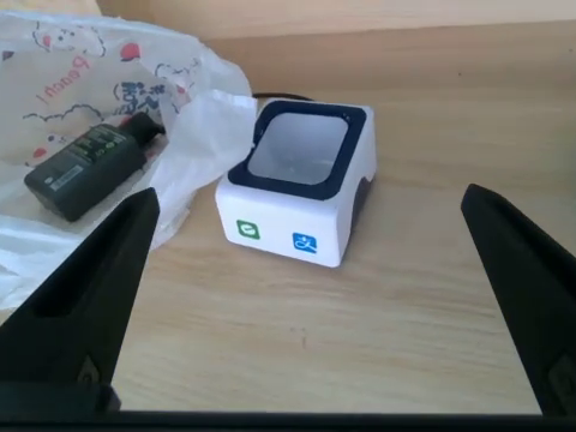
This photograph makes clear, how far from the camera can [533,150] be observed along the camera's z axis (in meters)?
0.34

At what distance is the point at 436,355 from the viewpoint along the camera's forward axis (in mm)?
241

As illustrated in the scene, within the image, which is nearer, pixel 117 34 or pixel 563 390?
pixel 563 390

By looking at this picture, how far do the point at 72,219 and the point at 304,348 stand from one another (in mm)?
254

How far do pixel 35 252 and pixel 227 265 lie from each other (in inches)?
5.17

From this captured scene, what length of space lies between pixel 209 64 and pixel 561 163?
0.30m

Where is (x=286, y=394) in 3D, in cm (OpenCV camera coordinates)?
(-0.1, 10.9, 24.1)

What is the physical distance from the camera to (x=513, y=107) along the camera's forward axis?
0.38 m

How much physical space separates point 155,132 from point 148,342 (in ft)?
0.78

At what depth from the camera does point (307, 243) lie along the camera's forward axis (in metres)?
0.28

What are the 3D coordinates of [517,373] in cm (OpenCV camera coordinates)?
(13.2, 9.1, 22.7)

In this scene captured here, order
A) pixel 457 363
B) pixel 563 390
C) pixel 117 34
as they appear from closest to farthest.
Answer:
pixel 563 390 → pixel 457 363 → pixel 117 34

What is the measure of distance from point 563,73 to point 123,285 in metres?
0.47

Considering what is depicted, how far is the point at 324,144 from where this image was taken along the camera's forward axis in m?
0.29

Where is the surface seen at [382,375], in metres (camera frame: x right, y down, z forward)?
(0.057, 0.096, 0.238)

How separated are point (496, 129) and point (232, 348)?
0.994 ft

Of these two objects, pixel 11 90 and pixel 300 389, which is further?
pixel 11 90

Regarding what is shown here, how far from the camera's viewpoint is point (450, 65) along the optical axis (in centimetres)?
44.4

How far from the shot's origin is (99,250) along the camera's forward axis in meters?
0.09

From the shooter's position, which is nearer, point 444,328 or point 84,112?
point 444,328

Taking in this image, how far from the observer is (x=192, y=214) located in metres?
0.35

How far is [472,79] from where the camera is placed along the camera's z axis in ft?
1.38

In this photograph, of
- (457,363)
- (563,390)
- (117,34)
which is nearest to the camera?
(563,390)
